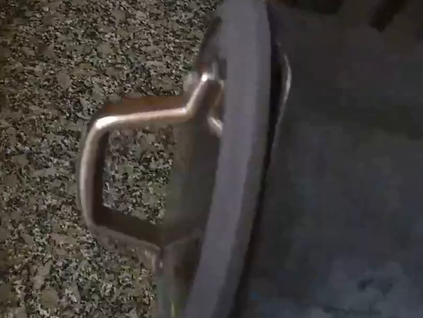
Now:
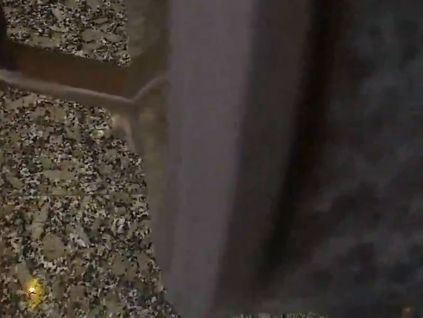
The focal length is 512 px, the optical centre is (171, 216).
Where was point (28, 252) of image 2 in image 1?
[28, 298]
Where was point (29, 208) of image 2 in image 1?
[35, 262]
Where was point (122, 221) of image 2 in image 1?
[109, 286]
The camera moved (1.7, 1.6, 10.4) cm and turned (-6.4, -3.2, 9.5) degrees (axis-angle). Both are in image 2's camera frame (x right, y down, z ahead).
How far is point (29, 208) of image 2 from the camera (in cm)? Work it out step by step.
Match in image 1: (35, 262)
Lens distortion: small
Corrected for the turn = (35, 262) rotated by (6.4, 3.2, -9.5) degrees = (70, 224)
Shift in x = 70 − 29 = 41 px
Pixels from centre = 70 − 171 = -101 px
Depth = (focal length × move right − pixels from centre × move ahead) / shift = (512 × 1.7 − (-101) × 10.4) / 41 = (870.4 − (-1050.4)) / 41 = 1920.8 / 41 = 46.8 cm
